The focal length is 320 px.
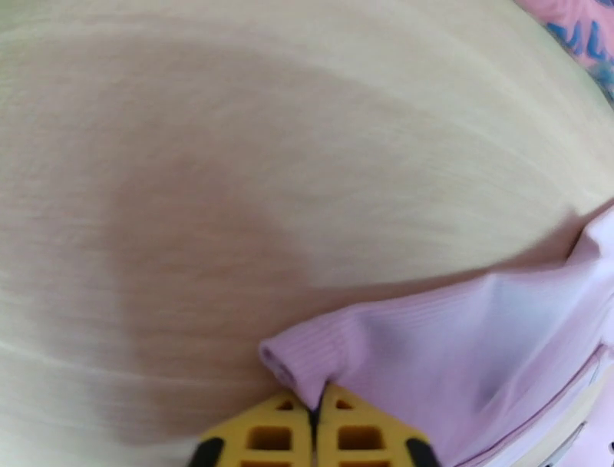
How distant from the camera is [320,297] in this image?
0.084 metres

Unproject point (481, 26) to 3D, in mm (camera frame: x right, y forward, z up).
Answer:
(63, 84, 79)

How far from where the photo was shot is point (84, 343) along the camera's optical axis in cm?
6.5

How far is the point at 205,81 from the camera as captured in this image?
0.206ft

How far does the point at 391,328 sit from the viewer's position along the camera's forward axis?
9.3cm

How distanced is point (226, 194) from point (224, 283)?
0.021 metres

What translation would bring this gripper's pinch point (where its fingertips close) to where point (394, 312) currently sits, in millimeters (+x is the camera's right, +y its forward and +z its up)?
(22, 1, 27)

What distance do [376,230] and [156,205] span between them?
0.056 metres

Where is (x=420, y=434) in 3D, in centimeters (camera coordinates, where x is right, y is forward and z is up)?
(2.6, 6.2, -4.6)

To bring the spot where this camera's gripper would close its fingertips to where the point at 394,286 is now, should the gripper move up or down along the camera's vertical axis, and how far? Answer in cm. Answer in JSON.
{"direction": "up", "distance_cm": 3.5}

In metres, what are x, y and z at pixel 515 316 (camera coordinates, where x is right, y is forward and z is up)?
(0.091, 0.118, -0.034)

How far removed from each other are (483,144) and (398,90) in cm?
3.8

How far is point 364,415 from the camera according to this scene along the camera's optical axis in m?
0.071

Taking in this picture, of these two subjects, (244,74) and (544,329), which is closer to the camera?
(244,74)

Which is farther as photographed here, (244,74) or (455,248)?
(455,248)

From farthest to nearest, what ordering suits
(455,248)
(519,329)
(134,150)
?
(519,329), (455,248), (134,150)

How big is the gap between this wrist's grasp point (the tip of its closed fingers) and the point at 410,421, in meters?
0.049

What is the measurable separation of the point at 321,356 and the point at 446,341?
5.0 cm

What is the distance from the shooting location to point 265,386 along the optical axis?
0.085 metres

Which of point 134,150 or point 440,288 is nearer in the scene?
point 134,150

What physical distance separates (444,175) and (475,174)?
0.048 feet

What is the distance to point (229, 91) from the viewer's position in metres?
0.065

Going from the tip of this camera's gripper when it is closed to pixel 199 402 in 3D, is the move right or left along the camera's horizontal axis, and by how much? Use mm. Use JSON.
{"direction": "left", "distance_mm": 34}

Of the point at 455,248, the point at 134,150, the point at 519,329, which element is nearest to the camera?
the point at 134,150

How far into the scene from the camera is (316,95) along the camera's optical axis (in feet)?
0.237

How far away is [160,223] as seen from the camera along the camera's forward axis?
67 millimetres
